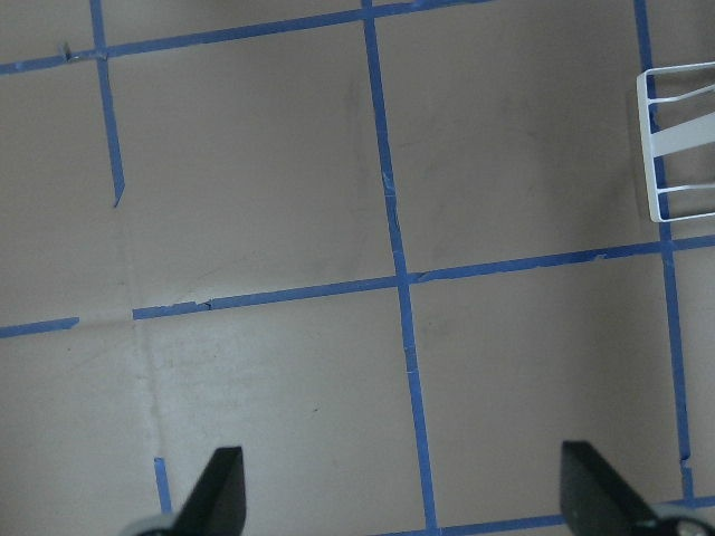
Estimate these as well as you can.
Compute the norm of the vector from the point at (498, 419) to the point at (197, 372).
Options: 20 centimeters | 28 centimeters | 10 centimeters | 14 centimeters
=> 28 centimeters
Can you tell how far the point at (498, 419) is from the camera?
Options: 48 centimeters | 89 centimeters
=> 48 centimeters
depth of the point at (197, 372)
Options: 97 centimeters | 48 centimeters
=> 48 centimeters
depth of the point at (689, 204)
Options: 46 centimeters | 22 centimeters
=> 46 centimeters
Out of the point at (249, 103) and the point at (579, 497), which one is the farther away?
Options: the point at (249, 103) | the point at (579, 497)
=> the point at (249, 103)
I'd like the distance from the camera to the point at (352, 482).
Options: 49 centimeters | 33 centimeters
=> 49 centimeters
